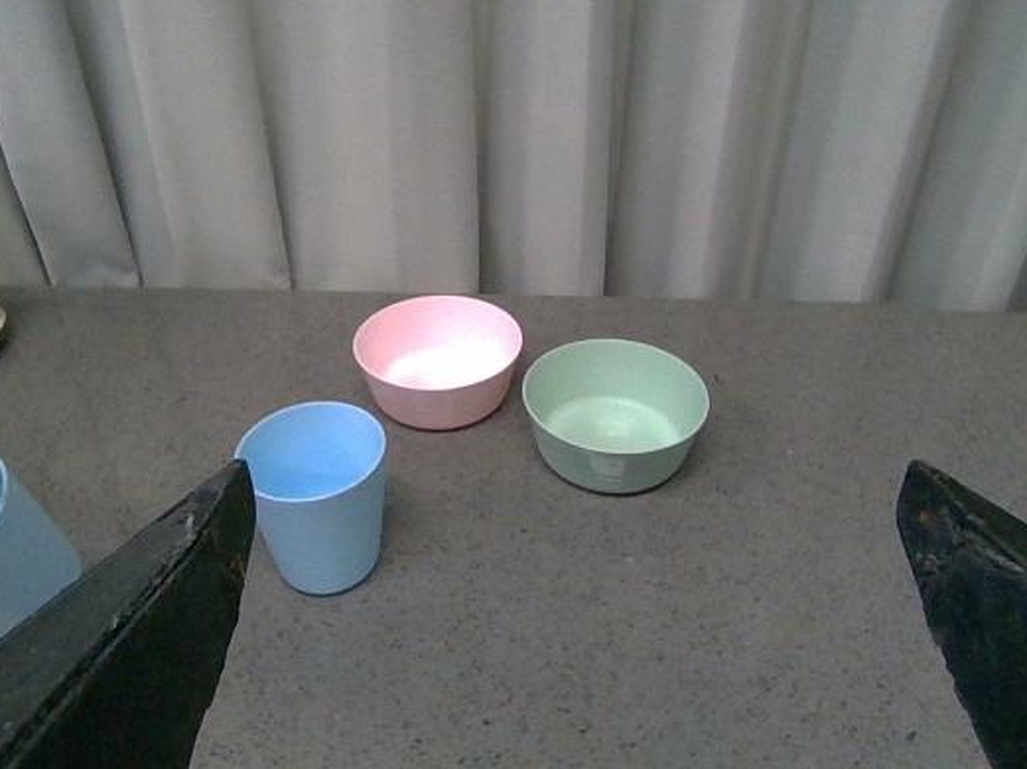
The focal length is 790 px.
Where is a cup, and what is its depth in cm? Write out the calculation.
Pixel: (312, 454)
Edges: (297, 406), (355, 584)
Span in pixels = √((355 − 297)² + (584 − 406)²) = 187 px
Actual span ≈ 10.1 cm
Depth = focal length × actual span / span in pixels = 790 × 10.1 / 187 = 42.7 cm
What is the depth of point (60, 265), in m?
0.71
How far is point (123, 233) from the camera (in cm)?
70.7
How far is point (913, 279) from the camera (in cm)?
73.1
